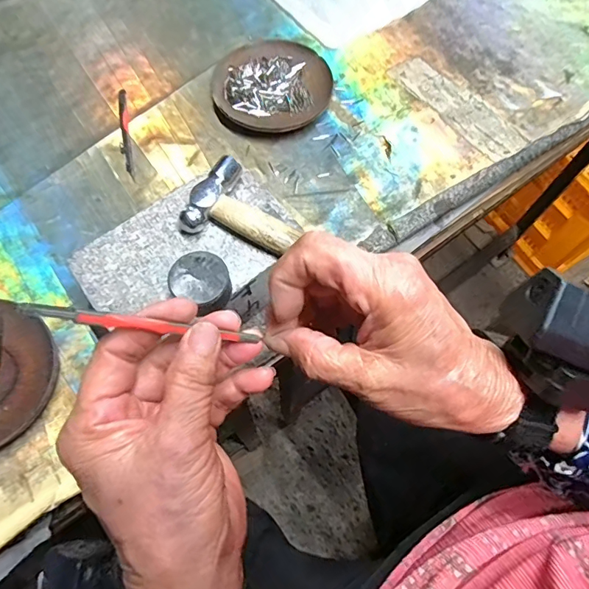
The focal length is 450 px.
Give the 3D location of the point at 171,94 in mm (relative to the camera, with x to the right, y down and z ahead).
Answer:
(-119, -192, 436)

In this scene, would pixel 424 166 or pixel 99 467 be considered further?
pixel 424 166

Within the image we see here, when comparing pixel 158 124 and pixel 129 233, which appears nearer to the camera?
pixel 129 233

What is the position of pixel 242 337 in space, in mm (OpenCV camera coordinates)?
(-25, 21, 221)

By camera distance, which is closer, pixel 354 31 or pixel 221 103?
pixel 221 103

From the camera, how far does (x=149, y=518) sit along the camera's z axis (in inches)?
6.72

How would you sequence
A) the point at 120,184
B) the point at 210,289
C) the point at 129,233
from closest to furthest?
1. the point at 210,289
2. the point at 129,233
3. the point at 120,184

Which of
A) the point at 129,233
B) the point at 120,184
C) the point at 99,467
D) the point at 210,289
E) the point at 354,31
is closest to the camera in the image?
the point at 99,467

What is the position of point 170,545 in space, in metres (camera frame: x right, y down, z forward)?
(-0.046, 0.093, 0.169)

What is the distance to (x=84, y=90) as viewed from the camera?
450mm

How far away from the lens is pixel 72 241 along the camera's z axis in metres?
0.385

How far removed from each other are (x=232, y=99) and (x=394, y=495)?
0.403 m

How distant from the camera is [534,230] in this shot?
3.075 ft

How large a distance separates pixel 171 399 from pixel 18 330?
21.9 centimetres

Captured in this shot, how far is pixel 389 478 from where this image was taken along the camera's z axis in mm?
417

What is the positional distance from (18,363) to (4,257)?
0.095 m

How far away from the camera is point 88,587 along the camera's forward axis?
0.617 ft

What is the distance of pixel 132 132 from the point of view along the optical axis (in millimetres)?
424

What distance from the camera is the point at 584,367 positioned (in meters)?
0.187

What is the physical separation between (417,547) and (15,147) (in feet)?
1.557

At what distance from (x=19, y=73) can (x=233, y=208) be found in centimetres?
32.7

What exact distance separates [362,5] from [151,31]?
23.4 centimetres

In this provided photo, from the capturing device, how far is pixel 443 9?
509mm
